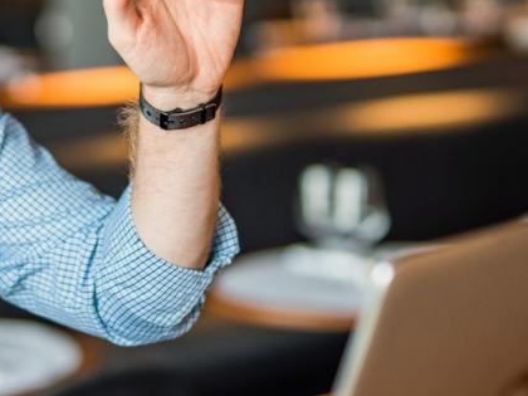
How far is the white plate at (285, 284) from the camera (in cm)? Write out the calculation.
Edge pixels: (222, 271), (367, 287)
Actual size ≈ 29.9 cm
Size in pixels = sqrt((367 - 222)^2 + (287 - 271)^2) = 146 px
Focal length ≈ 1540 px
Distance from the camera = focal length * actual size / size in pixels = 1540 * 29.9 / 146 = 315.4 cm
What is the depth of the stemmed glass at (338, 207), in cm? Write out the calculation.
Edge pixels: (295, 210), (389, 210)
Actual size ≈ 20.3 cm
Size in pixels = 389 - 295 = 94 px
Distance from the camera = focal length * actual size / size in pixels = 1540 * 20.3 / 94 = 332.6 cm
